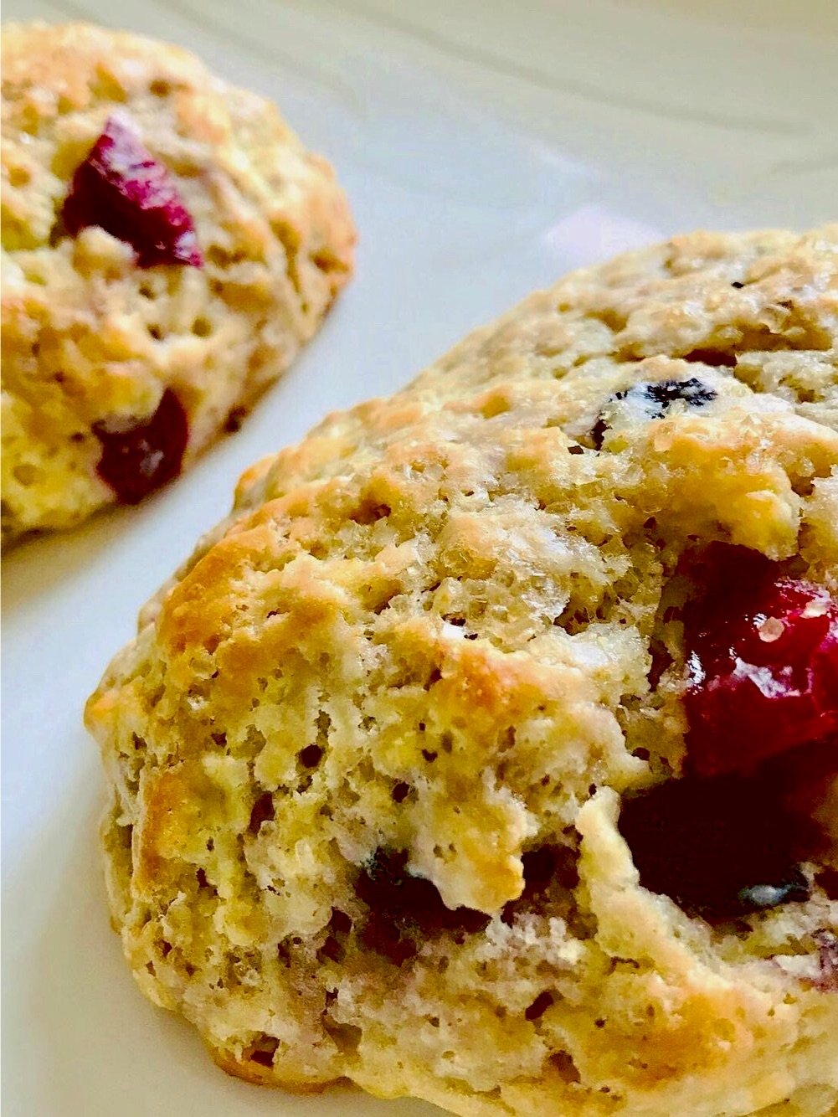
Tell me the distance from the camera to the point at (813, 836).
0.117 meters
What's the spatial distance between the point at (544, 431) and the dark red cranberry near (720, 843)?
0.034 meters
Does the dark red cranberry near (720, 843) fall at a range of less than 0.2 meters from the camera?
yep
